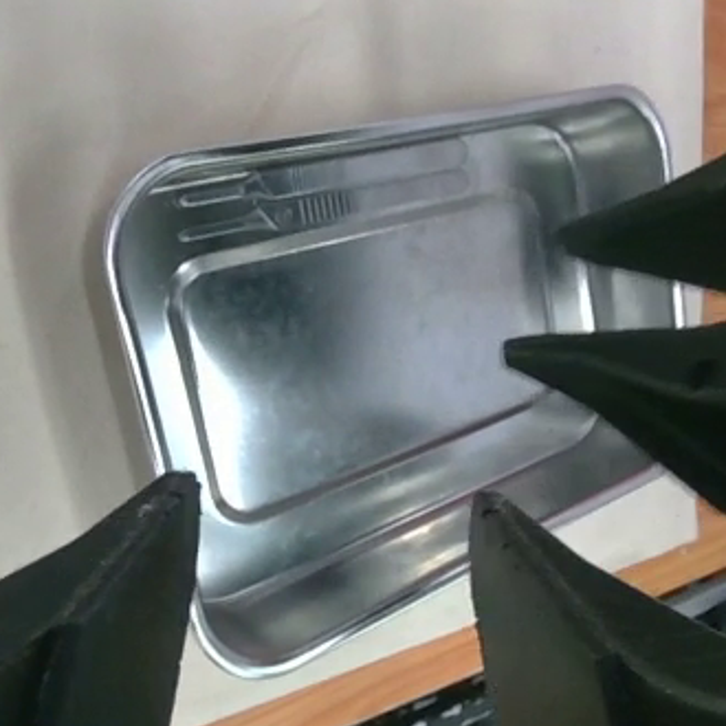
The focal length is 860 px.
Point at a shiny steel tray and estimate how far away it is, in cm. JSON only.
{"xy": [324, 291], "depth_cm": 31.1}
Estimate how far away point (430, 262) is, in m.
0.336
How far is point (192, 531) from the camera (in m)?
0.138
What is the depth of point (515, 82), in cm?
35.0
